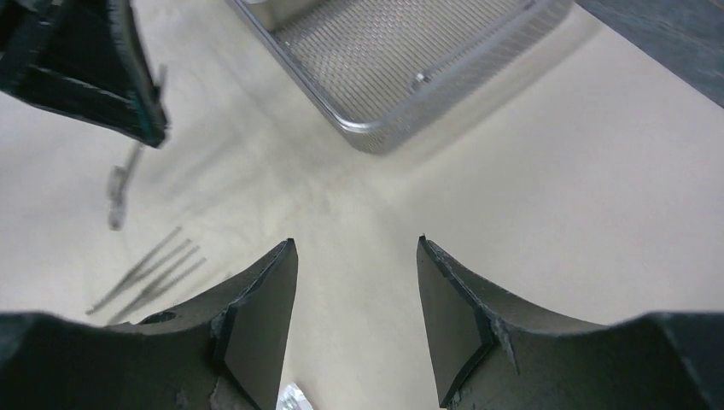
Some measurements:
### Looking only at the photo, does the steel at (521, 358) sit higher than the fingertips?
No.

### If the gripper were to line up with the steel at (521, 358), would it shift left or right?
Right.

